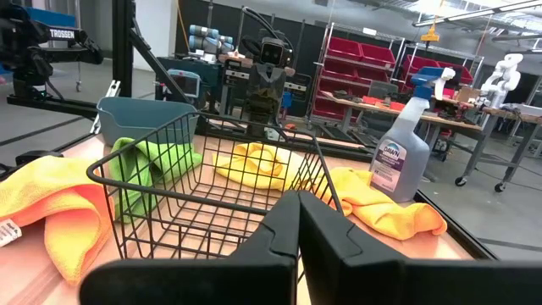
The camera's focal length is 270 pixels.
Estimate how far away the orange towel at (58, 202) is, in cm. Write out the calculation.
True span ≈ 12.7 cm
Endpoints: (22, 168), (103, 243)
Span in pixels = √((103 − 22)² + (243 − 168)²) = 110 px
Distance from the camera = focal length × true span ÷ span in pixels = 270 × 12.7 ÷ 110 = 31.2 cm
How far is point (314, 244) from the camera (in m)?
0.077
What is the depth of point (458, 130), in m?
3.076
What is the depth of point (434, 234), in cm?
44.5
